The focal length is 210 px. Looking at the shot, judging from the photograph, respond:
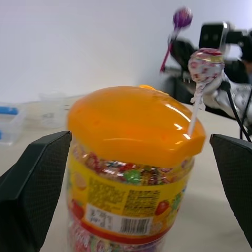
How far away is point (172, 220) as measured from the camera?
185mm

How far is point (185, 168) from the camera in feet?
0.520

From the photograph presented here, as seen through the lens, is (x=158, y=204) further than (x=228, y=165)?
Yes

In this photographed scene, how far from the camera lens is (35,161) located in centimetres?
6.6

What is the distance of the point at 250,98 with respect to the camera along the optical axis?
1.114ft

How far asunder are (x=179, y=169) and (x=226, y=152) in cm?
6.9

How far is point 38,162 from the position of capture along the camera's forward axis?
0.066 metres

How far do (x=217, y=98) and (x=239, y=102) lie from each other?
0.127 feet

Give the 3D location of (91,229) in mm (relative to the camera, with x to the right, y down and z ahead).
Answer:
(-28, 85, 167)

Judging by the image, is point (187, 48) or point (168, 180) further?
point (187, 48)

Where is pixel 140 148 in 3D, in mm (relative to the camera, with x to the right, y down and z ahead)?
(10, 15, 140)

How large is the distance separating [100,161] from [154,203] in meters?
0.051

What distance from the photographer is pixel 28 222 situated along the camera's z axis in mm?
60

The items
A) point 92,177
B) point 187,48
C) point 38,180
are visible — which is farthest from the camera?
point 187,48

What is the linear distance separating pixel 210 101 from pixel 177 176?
0.841ft

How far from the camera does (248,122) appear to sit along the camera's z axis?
0.359m

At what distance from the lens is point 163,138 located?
0.144 metres

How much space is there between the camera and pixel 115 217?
0.154m

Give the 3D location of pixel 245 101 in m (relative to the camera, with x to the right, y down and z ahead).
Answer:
(0.202, -0.041, 0.345)

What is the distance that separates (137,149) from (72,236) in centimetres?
11.8

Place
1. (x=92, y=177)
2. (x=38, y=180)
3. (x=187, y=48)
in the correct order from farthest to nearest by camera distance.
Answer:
(x=187, y=48) → (x=92, y=177) → (x=38, y=180)
